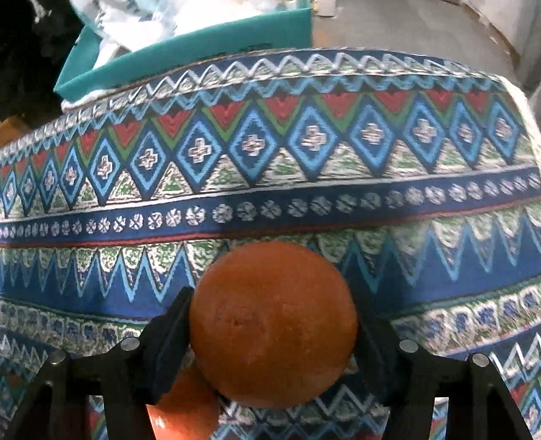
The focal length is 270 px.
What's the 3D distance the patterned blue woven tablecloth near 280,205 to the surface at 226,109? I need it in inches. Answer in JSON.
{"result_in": 2.8}
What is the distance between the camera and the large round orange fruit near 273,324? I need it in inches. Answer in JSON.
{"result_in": 2.9}
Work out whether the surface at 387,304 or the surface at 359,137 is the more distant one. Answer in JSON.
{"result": "surface at 359,137"}
